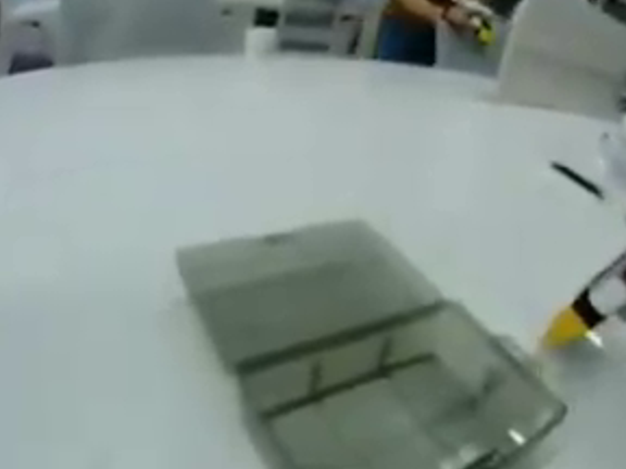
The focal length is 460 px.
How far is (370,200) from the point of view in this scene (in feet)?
1.71

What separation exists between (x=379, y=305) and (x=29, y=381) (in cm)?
25.6

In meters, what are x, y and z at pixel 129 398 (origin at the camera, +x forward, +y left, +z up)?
(0.264, 0.121, -0.097)

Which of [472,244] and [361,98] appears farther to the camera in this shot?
[361,98]

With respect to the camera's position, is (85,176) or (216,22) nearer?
(85,176)

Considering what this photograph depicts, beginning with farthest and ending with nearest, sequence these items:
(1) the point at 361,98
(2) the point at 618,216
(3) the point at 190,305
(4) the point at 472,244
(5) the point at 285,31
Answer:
1. (5) the point at 285,31
2. (1) the point at 361,98
3. (2) the point at 618,216
4. (4) the point at 472,244
5. (3) the point at 190,305

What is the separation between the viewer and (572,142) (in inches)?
38.27

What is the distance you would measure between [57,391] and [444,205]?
0.46 m

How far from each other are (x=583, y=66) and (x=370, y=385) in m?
1.40

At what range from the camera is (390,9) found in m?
1.56

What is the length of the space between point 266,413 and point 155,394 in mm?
73

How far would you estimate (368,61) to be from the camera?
4.279 ft

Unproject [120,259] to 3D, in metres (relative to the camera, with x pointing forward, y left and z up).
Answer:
(0.379, 0.169, -0.017)

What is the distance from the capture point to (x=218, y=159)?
567 mm

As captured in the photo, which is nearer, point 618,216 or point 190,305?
point 190,305

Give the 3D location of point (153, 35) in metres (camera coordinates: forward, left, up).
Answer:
(1.152, 0.466, 0.550)

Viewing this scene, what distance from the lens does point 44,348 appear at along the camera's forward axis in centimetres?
28.5

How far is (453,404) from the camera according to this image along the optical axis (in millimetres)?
283

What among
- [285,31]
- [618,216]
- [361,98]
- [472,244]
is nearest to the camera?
[472,244]

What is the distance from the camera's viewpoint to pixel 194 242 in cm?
41.1

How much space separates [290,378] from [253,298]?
0.07m

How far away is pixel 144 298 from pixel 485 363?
255 millimetres

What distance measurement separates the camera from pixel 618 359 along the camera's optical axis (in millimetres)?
337
